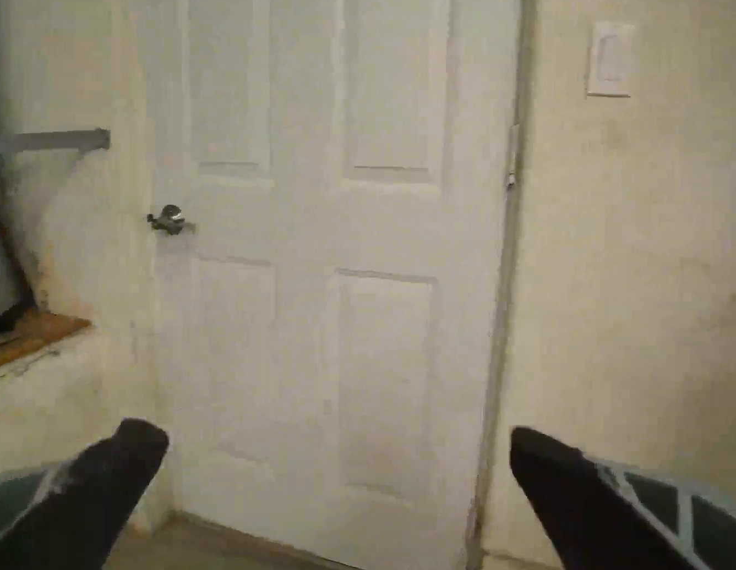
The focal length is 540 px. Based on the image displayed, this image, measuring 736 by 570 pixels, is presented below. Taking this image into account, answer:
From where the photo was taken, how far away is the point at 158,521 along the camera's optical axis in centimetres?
140.7

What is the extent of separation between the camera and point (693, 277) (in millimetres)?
847

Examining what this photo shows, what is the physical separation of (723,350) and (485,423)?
0.442 metres

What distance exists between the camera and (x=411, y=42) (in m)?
0.950

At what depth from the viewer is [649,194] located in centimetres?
84.4

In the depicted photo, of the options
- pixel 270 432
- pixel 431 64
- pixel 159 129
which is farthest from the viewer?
pixel 270 432

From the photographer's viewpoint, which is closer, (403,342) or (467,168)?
(467,168)

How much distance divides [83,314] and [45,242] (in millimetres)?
213

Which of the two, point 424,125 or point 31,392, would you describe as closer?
point 424,125

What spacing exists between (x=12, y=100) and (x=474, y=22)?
1.117m

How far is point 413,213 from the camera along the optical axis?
102.1cm

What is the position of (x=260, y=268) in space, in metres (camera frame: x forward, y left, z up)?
(1.163, 0.231, 0.038)

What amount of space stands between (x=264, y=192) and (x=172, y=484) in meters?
0.883

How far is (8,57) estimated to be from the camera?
1198 millimetres

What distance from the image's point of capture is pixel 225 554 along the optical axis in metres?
1.332

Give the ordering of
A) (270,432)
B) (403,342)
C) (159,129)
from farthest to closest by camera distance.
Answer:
1. (270,432)
2. (159,129)
3. (403,342)

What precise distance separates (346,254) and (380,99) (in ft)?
0.995

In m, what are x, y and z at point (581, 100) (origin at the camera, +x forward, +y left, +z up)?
(0.847, -0.341, 0.294)

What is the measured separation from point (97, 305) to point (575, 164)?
3.775 ft

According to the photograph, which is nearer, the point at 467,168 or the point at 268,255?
the point at 467,168

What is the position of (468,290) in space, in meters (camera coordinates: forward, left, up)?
(1.016, -0.192, -0.008)

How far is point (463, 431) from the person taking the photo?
1.086 meters

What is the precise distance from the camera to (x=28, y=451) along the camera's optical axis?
1.114 metres
